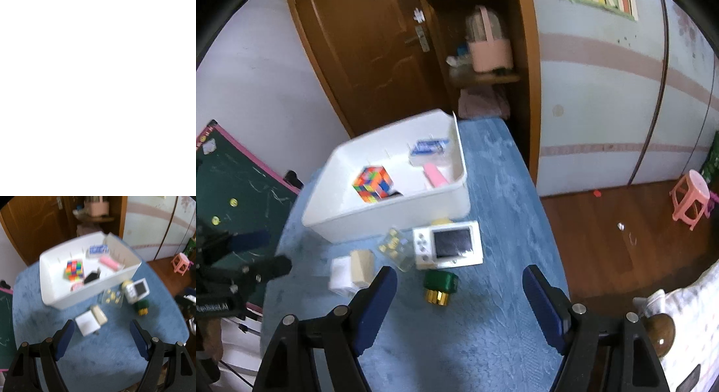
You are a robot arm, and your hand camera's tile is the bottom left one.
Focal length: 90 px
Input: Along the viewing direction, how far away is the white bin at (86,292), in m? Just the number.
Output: 0.258
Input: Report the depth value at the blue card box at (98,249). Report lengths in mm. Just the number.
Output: 365
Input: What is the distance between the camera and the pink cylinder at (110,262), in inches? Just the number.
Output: 13.4
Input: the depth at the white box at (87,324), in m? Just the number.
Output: 0.237
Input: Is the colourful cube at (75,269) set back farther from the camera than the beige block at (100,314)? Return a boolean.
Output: true
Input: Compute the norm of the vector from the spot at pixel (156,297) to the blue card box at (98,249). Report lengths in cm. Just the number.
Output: 30.2
